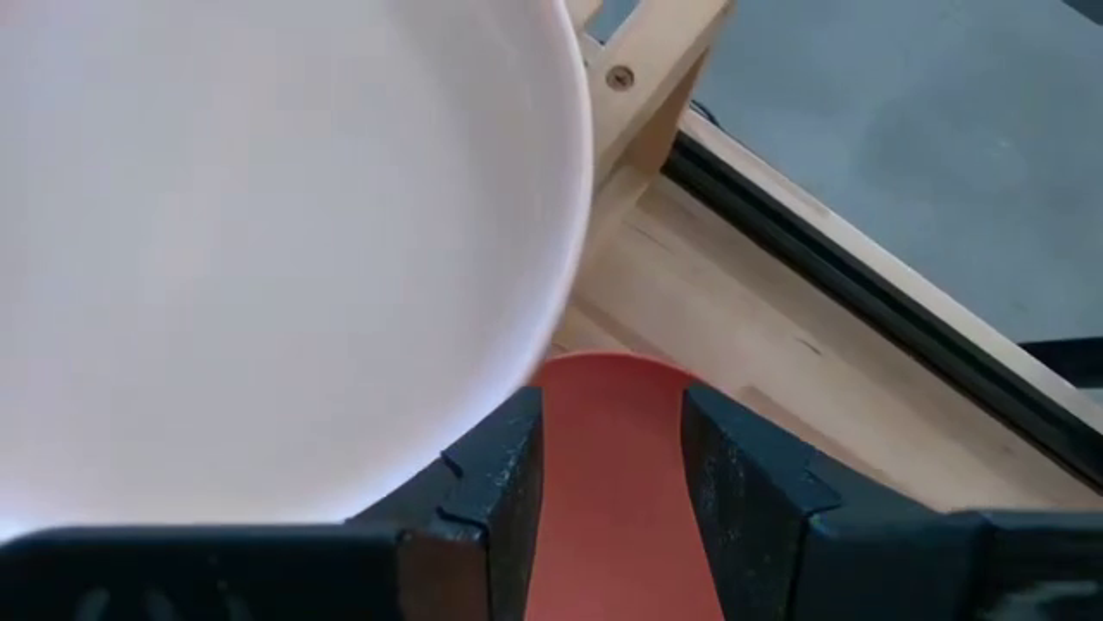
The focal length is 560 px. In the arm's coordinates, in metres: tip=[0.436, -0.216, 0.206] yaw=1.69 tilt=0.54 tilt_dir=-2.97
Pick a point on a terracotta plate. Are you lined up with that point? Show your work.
Terracotta plate: pixel (607, 452)
Where the gripper would land: (593, 411)
Offset right in the picture ≈ 0.007 m
Offset up in the picture ≈ -0.022 m
Picture right, in the arm's axes = (cos(yaw), sin(yaw)) = (cos(1.69), sin(1.69)) = (-0.119, 0.993)
Picture up, in the arm's axes = (-sin(yaw), cos(yaw)) = (-0.993, -0.119)
Move = offset right * picture right + offset up * picture up = 0.007 * (-0.119, 0.993) + (-0.022) * (-0.993, -0.119) = (0.021, 0.010) m
Goal = tip + move = (0.436, -0.216) + (0.021, 0.010) = (0.457, -0.206) m
Distance to move = sqrt(0.021^2 + 0.010^2) = 0.023 m
Lined up (within 0.02 m)? 0.023 >= 0.02, so no
